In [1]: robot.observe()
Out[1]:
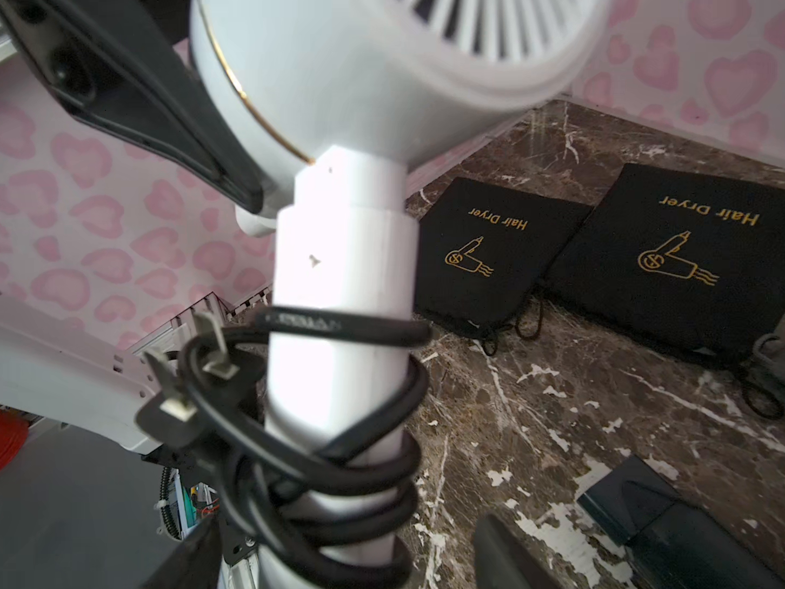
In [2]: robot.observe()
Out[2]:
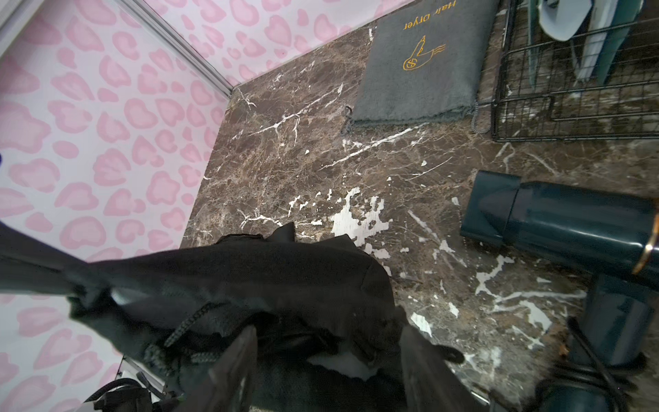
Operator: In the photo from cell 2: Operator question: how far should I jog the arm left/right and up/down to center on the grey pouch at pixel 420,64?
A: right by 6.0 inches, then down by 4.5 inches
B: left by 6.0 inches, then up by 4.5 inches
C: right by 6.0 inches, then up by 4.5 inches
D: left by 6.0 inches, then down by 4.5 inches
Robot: C
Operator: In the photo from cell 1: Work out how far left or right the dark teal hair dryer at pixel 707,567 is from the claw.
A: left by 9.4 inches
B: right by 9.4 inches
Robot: B
